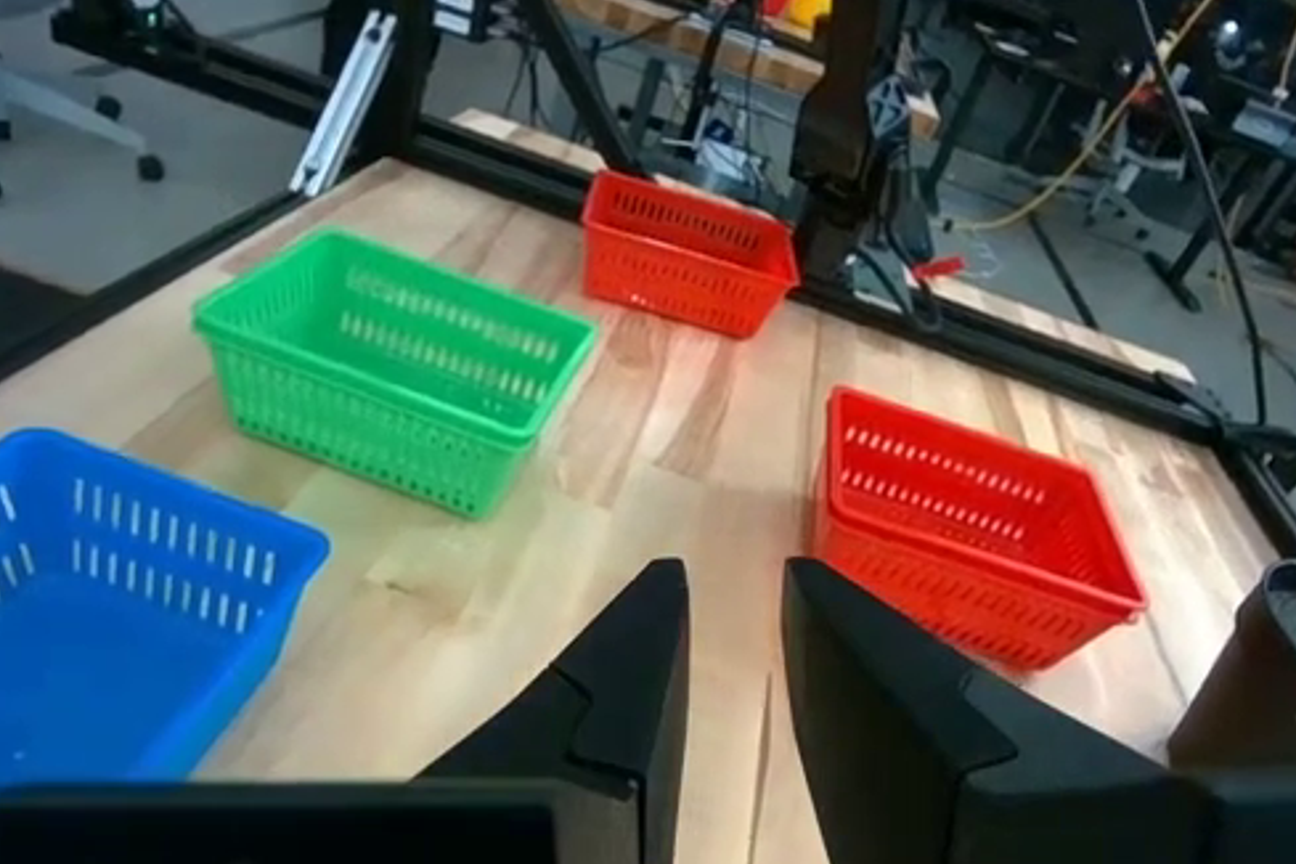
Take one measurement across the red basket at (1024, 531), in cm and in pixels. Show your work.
True size ≈ 15.5 cm
Edges: (819, 490), (1141, 597)
Size in pixels = √((1141 - 819)² + (597 - 490)²) = 339 px
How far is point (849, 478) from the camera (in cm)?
49.0
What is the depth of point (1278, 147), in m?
3.79
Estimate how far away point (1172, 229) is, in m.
4.50
